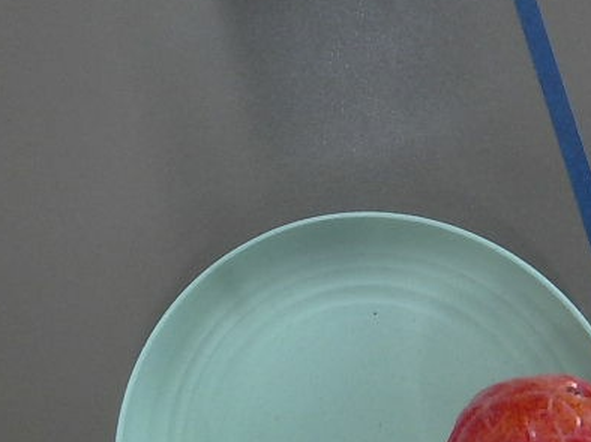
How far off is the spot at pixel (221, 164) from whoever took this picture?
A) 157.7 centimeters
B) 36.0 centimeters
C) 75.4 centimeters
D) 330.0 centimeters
B
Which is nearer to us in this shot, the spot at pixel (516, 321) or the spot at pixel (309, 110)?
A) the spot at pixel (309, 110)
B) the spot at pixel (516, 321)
B
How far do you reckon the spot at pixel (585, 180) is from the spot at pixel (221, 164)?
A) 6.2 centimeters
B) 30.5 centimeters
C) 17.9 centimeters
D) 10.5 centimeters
C
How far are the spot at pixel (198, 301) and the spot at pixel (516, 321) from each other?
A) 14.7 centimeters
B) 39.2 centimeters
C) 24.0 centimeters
A
